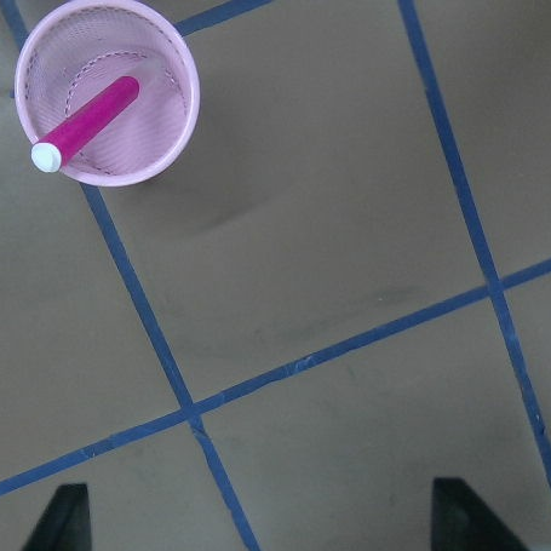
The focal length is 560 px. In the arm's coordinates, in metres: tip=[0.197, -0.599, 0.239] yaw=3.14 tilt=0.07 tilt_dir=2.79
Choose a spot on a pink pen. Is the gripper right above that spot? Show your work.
Pink pen: pixel (63, 142)
Where the gripper would land: (211, 326)
Offset right in the image ≈ -0.074 m
Offset up in the image ≈ 0.115 m
Image right, in the arm's axes = (cos(yaw), sin(yaw)) = (cos(3.14), sin(3.14)) = (-1.000, 0.002)
Image up, in the arm's axes = (-sin(yaw), cos(yaw)) = (-0.002, -1.000)
Move = offset right * image right + offset up * image up = -0.074 * (-1.000, 0.002) + 0.115 * (-0.002, -1.000) = (0.074, -0.115) m
Target = tip + move = (0.197, -0.599) + (0.074, -0.115) = (0.271, -0.714) m
Length of the move = sqrt(0.074^2 + (-0.115)^2) = 0.137 m
Lined up (within 0.02 m)? 0.137 >= 0.02, so no
